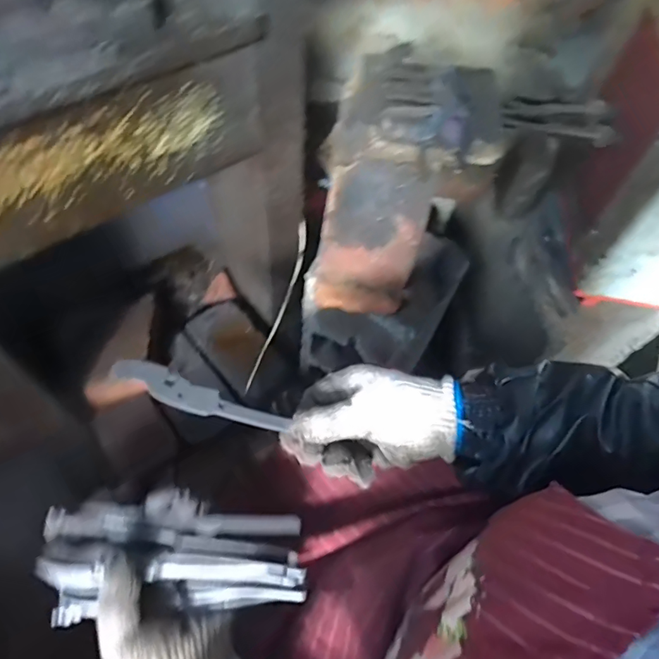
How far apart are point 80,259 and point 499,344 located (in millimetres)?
966

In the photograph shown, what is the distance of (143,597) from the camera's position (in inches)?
13.27

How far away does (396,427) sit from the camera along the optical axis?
35.9 centimetres

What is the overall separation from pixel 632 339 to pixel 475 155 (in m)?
0.373

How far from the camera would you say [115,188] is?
548mm

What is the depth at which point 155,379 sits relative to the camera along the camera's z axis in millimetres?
368

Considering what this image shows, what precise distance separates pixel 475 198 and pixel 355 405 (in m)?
0.552

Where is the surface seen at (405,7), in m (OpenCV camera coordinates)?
(0.183, -0.781, 1.160)

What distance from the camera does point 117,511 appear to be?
0.360 metres

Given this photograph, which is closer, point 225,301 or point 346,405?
point 346,405

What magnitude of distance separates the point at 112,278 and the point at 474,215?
875 mm

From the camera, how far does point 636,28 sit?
1.914ft

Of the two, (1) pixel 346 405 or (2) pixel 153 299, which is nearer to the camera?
(1) pixel 346 405

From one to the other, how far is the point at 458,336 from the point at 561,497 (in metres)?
0.667

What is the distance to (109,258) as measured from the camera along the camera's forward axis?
1.184 meters

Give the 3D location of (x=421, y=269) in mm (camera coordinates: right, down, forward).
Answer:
(117, -76, 610)

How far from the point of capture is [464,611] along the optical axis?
9.50 inches

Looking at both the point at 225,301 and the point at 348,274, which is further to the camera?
the point at 225,301

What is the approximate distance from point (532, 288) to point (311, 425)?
1.508 ft

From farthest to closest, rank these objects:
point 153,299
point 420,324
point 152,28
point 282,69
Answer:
point 153,299 > point 420,324 > point 282,69 > point 152,28

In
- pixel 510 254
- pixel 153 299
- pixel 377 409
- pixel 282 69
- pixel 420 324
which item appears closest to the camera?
pixel 377 409

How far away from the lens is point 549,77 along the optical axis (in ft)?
3.958

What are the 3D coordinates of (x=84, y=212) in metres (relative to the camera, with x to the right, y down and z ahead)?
(-0.277, -0.132, 0.541)
